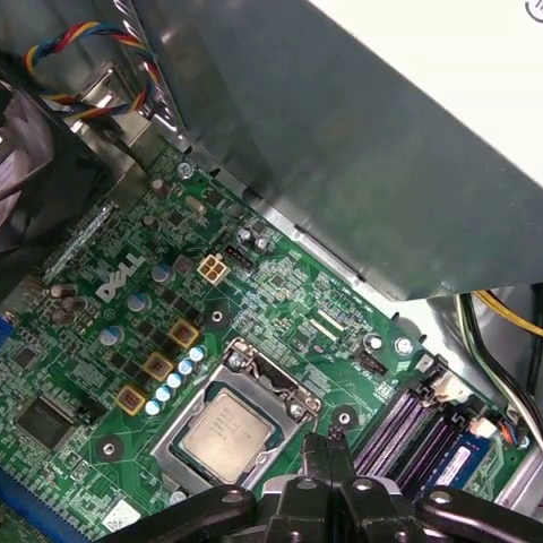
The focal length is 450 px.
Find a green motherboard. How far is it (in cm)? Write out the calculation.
Position in the image: (178, 272)
Edge pixels: (63, 519), (286, 236)
Apparent size = sqrt((286 - 63)**2 + (519 - 236)**2) = 360 px
Actual size ~ 16.0 cm
Distance from the camera = focal length * actual size / apparent size = 450 * 16.0 / 360 = 20.0 cm
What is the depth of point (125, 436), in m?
0.200
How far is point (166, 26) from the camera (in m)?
0.125
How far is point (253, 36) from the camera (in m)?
0.097
